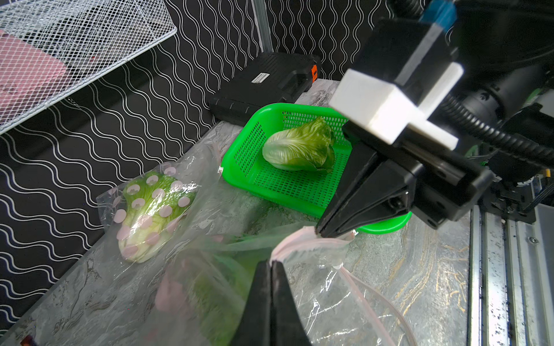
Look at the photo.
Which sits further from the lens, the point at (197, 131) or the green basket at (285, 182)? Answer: the point at (197, 131)
